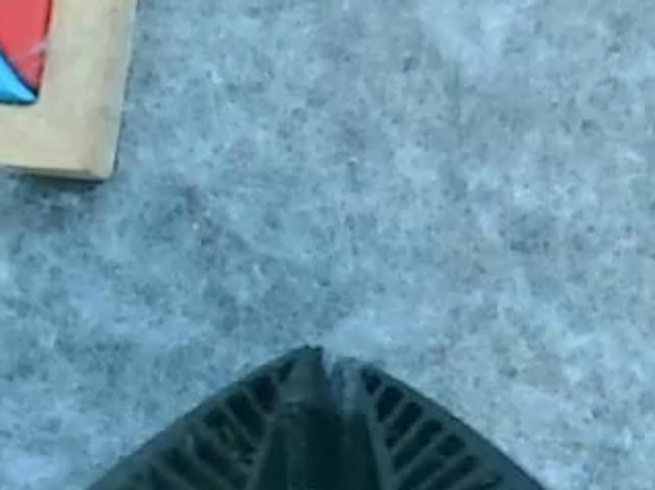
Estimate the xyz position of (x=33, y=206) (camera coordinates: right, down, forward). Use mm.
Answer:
(-45, -6, 145)

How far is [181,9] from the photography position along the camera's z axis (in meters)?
0.145

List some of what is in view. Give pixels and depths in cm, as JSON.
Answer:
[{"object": "carpet", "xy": [631, 119], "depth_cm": 13.3}]

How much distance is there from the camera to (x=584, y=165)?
0.133 m

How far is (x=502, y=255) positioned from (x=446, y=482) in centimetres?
4.3

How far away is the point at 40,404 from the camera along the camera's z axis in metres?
0.141

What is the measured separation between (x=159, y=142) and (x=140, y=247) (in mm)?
16

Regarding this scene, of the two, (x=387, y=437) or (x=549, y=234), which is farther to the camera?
(x=549, y=234)

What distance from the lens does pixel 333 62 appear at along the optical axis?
0.460 ft

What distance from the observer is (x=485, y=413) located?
0.436ft

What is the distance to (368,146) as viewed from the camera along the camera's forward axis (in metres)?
0.138

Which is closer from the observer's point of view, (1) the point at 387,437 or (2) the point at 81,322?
(1) the point at 387,437

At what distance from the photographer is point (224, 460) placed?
10.5cm

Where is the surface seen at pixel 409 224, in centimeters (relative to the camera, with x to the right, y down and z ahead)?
(1.2, -0.3, 13.6)

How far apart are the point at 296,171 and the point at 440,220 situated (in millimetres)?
23

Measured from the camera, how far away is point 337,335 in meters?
0.136

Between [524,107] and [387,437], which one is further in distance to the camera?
[524,107]

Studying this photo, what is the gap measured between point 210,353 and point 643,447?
2.51 inches
